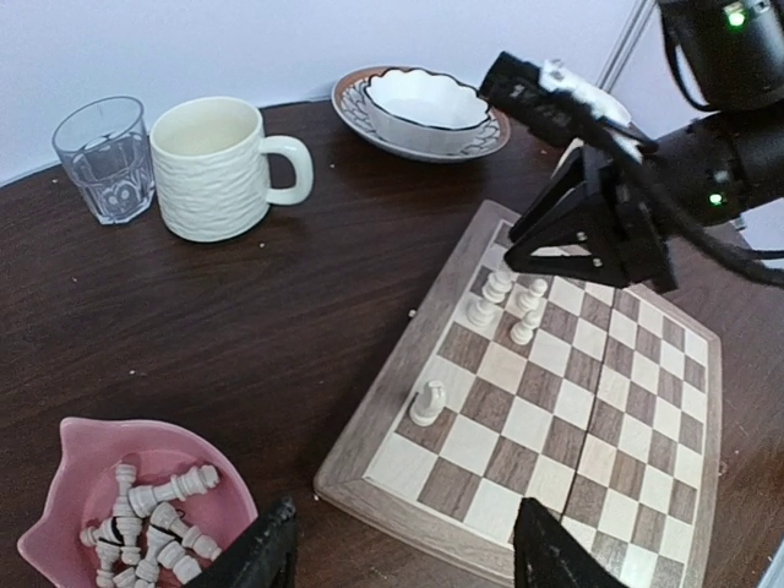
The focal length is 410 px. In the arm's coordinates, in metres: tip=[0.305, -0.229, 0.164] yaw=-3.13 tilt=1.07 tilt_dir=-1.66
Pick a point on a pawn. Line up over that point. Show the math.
Pawn: at (429, 404)
Spot straight below the gripper: (358, 546)
Offset right in the picture ≈ 0.029 m
Offset up in the picture ≈ 0.073 m
Picture right, in the arm's axes = (cos(yaw), sin(yaw)) = (cos(-3.13), sin(-3.13)) = (-1.000, -0.012)
Picture up, in the arm's axes = (-sin(yaw), cos(yaw)) = (0.012, -1.000)
Move = offset right * picture right + offset up * picture up = 0.029 * (-1.000, -0.012) + 0.073 * (0.012, -1.000) = (-0.028, -0.073) m
New position = tip + move = (0.305, -0.229) + (-0.028, -0.073) = (0.277, -0.302) m
Length of the move = sqrt((-0.028)^2 + (-0.073)^2) = 0.078 m
Lined up before the move (within 0.02 m)? 0.078 >= 0.02, so no
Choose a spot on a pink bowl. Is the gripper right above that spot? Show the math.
Pink bowl: at (162, 450)
Spot straight below the gripper: (358, 546)
Offset right in the picture ≈ -0.122 m
Offset up in the picture ≈ 0.038 m
Picture right, in the arm's axes = (cos(yaw), sin(yaw)) = (cos(-3.13), sin(-3.13)) = (-1.000, -0.012)
Picture up, in the arm's axes = (-sin(yaw), cos(yaw)) = (0.012, -1.000)
Move = offset right * picture right + offset up * picture up = -0.122 * (-1.000, -0.012) + 0.038 * (0.012, -1.000) = (0.122, -0.037) m
New position = tip + move = (0.305, -0.229) + (0.122, -0.037) = (0.427, -0.266) m
Length of the move = sqrt(0.122^2 + (-0.037)^2) = 0.127 m
Lined up (within 0.02 m)? 0.127 >= 0.02, so no
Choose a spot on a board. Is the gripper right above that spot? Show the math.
Board: at (594, 419)
Spot straight below the gripper: (358, 546)
Offset right in the picture ≈ 0.157 m
Offset up in the picture ≈ 0.080 m
Picture right, in the arm's axes = (cos(yaw), sin(yaw)) = (cos(-3.13), sin(-3.13)) = (-1.000, -0.012)
Picture up, in the arm's axes = (-sin(yaw), cos(yaw)) = (0.012, -1.000)
Move = offset right * picture right + offset up * picture up = 0.157 * (-1.000, -0.012) + 0.080 * (0.012, -1.000) = (-0.156, -0.082) m
New position = tip + move = (0.305, -0.229) + (-0.156, -0.082) = (0.149, -0.311) m
Length of the move = sqrt((-0.156)^2 + (-0.082)^2) = 0.176 m
Lined up (within 0.02 m)? 0.176 >= 0.02, so no
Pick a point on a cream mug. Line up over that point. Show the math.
Cream mug: at (216, 168)
Spot straight below the gripper: (358, 546)
Offset right in the picture ≈ -0.126 m
Offset up in the picture ≈ 0.218 m
Picture right, in the arm's axes = (cos(yaw), sin(yaw)) = (cos(-3.13), sin(-3.13)) = (-1.000, -0.012)
Picture up, in the arm's axes = (-sin(yaw), cos(yaw)) = (0.012, -1.000)
Move = offset right * picture right + offset up * picture up = -0.126 * (-1.000, -0.012) + 0.218 * (0.012, -1.000) = (0.129, -0.216) m
New position = tip + move = (0.305, -0.229) + (0.129, -0.216) = (0.434, -0.445) m
Length of the move = sqrt(0.129^2 + (-0.216)^2) = 0.252 m
Lined up before the move (within 0.02 m)? 0.252 >= 0.02, so no
